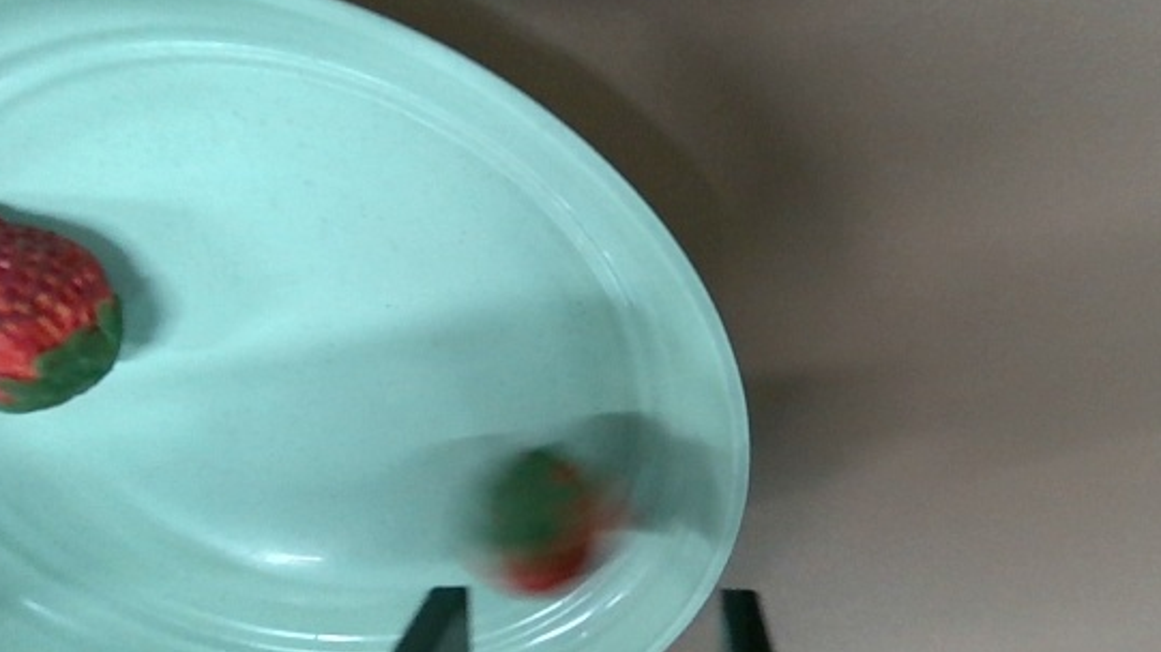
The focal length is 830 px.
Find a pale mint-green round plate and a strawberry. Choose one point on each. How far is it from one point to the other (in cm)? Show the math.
Pale mint-green round plate: at (391, 286), depth: about 16.8 cm
Strawberry: at (33, 303), depth: about 14.4 cm
Offset in the image plane: about 5.6 cm
Depth offset = 16.8 - 14.4 = 2.4 cm
Distance = sqrt(offset in the image plane^2 + depth offset^2) = sqrt(5.6^2 + 2.4^2) = 6.1 cm
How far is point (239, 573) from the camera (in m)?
0.208
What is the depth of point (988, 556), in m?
0.221
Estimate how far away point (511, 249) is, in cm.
16.3
